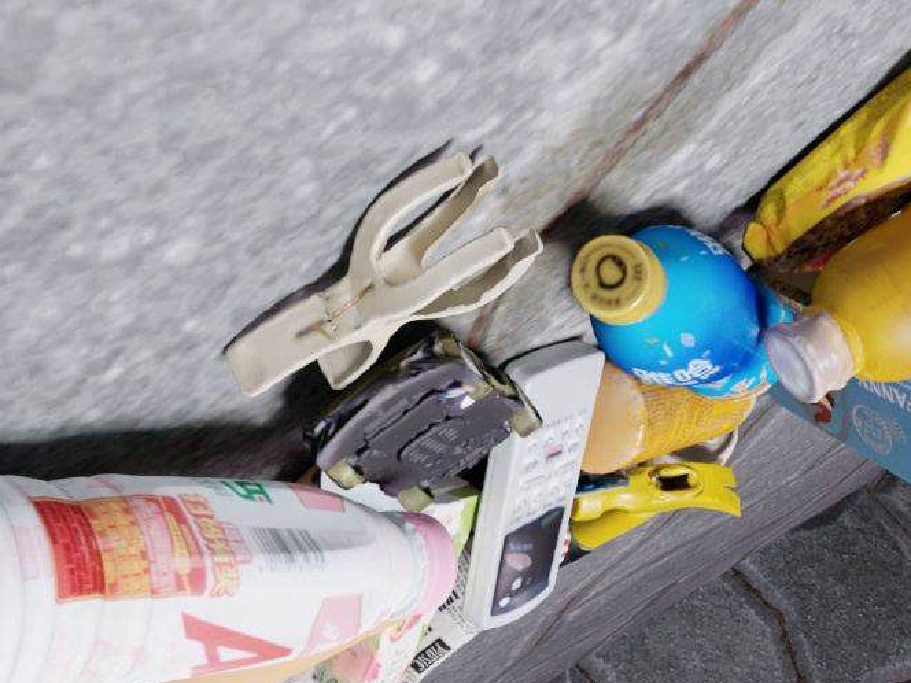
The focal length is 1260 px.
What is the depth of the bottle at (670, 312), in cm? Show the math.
Edges: (583, 309), (795, 309)
True size ≈ 9.1 cm
Size in pixels = 795 - 583 = 212 px
Distance from the camera = focal length * true size / size in pixels = 1260 * 9.1 / 212 = 54.1 cm
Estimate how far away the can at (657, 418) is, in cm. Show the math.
Edges: (593, 413), (750, 413)
True size ≈ 8.5 cm
Size in pixels = 750 - 593 = 157 px
Distance from the camera = focal length * true size / size in pixels = 1260 * 8.5 / 157 = 68.2 cm
